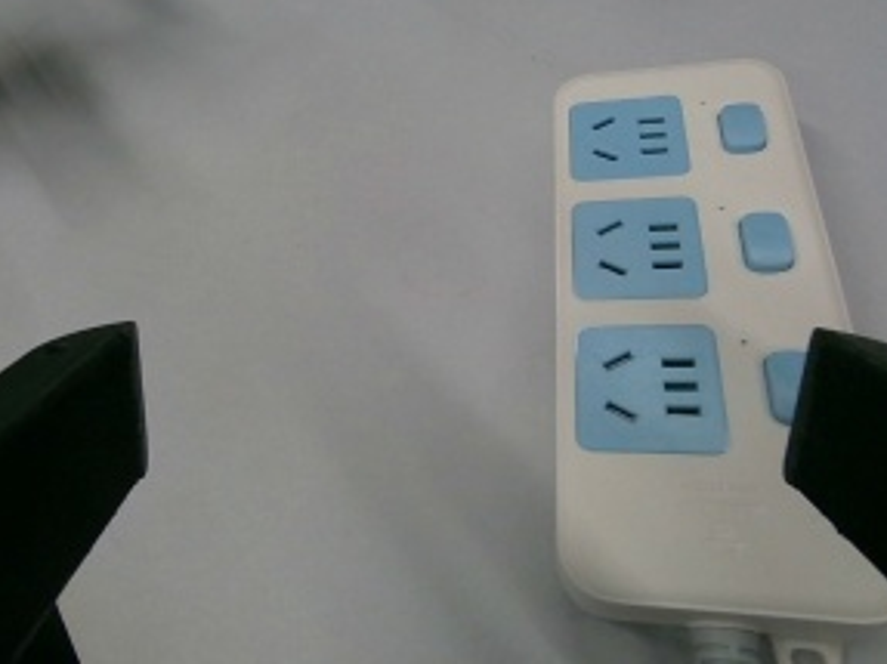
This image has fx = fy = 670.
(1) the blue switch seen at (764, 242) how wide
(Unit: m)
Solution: I'd estimate 0.012m.
